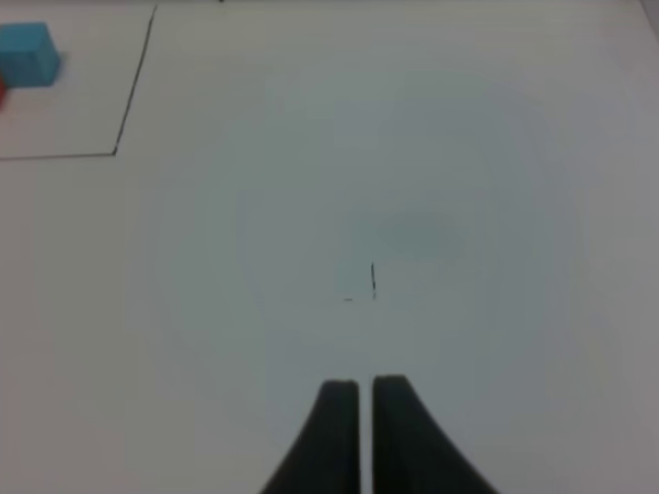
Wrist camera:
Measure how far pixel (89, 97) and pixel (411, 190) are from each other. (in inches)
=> Approx. 12.1 inches
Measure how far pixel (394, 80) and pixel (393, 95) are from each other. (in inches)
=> Approx. 0.9 inches
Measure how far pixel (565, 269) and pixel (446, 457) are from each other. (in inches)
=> Approx. 15.5 inches
